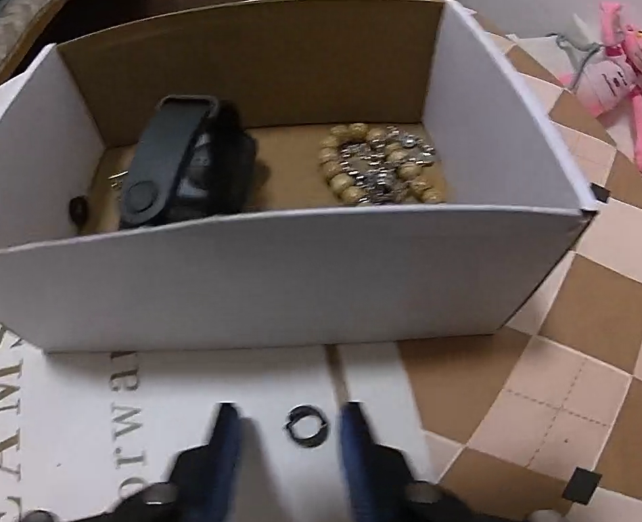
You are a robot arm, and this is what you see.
- From where this photo was taken, how far away is the point at (516, 281)?
- 10.7 centimeters
- How much depth separates the point at (189, 363) from the point at (257, 34)?
- 2.1 centimeters
- Which is more close to camera, the point at (68, 30) or the point at (624, 351)?
- the point at (624, 351)
- In this picture, how far from the camera is the point at (438, 307)?
- 11.8 centimeters
- What is the depth value of the point at (102, 284)?
- 9.4 centimeters
